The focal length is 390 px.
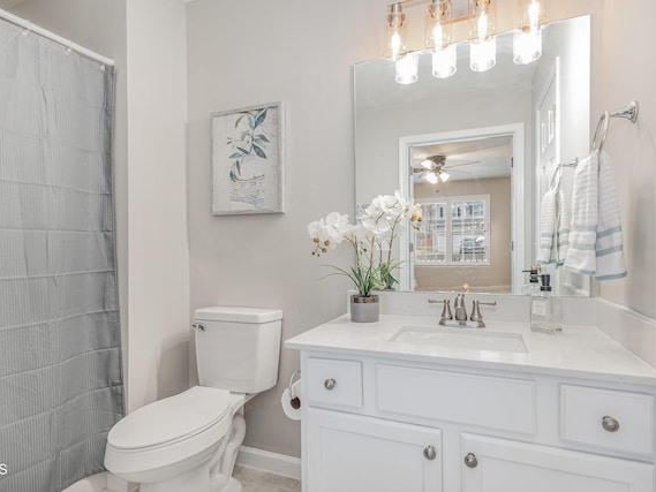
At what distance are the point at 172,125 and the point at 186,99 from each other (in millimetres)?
195

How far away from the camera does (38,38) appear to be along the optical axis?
1.59 metres

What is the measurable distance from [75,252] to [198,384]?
88 centimetres

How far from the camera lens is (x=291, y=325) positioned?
76.7 inches

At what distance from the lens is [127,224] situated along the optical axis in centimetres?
187

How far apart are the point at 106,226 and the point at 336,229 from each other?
1102 millimetres

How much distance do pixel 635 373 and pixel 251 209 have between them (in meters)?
1.65

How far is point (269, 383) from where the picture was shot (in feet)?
6.18

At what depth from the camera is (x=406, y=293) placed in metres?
1.71

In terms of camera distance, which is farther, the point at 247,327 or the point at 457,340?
the point at 247,327

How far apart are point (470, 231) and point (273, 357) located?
1.09m

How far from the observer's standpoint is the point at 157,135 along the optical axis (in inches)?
80.0

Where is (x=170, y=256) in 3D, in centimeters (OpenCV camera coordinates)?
(-83, 6, 209)

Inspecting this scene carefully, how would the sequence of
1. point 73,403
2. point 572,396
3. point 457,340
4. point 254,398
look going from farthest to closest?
point 254,398
point 73,403
point 457,340
point 572,396

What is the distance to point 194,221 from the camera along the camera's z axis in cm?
219

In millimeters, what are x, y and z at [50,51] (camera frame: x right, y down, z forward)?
(-1142, -802, 1641)

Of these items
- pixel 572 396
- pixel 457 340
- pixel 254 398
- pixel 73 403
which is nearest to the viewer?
pixel 572 396

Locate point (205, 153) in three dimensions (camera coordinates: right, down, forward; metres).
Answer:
(-0.67, -0.51, 2.17)

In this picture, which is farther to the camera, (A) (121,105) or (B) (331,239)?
(A) (121,105)

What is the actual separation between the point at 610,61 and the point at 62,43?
2.13m

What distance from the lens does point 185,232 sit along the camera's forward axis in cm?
219

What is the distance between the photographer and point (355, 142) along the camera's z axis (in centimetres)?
180

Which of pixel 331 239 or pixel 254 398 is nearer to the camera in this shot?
pixel 331 239
